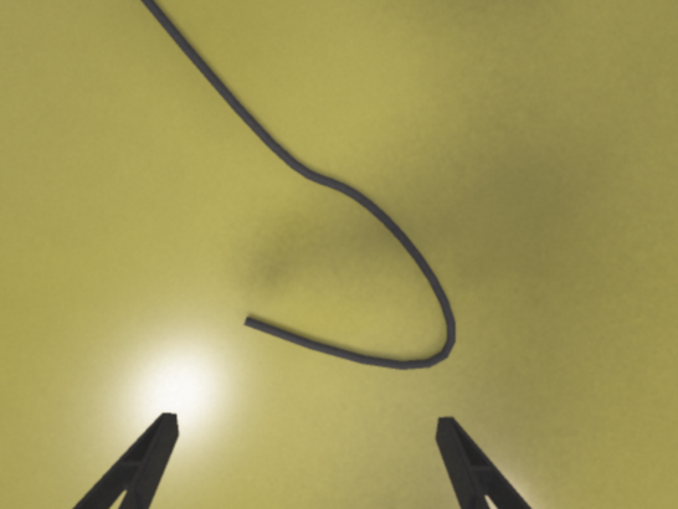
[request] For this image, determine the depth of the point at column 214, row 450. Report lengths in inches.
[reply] roughly 9.5 inches
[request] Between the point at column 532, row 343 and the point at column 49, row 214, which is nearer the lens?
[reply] the point at column 49, row 214
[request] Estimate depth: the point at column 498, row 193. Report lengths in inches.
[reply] roughly 9.8 inches
